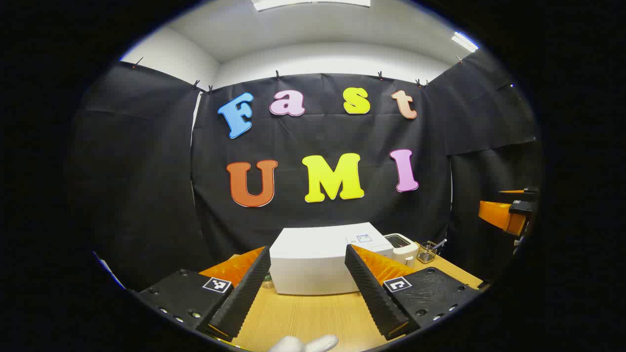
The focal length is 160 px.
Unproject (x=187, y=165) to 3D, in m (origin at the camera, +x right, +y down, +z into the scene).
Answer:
(-0.739, -0.077, 0.714)

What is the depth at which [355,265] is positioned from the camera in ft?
0.36

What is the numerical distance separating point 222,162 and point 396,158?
3.385 ft

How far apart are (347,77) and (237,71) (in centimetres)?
83.9

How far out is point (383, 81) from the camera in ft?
3.02

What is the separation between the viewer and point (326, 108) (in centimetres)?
88.5

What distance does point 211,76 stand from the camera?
2.750 ft

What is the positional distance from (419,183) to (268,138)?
0.96m

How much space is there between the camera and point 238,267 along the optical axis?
93mm

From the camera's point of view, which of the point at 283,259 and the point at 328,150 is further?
the point at 328,150

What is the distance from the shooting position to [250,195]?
0.81 metres

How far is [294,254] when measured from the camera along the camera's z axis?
0.40 metres

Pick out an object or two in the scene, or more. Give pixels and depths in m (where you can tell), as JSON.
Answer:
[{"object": "white microwave oven", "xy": [312, 268], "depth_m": 0.381}, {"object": "wooden table", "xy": [312, 314]}, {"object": "wire basket", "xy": [427, 251]}]

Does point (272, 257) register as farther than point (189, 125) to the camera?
No

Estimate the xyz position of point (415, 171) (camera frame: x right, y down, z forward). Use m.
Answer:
(0.637, -0.038, 0.830)

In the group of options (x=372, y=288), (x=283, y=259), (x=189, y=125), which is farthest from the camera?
(x=189, y=125)

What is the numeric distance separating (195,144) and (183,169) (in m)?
0.20

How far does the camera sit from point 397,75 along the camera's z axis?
0.93 meters
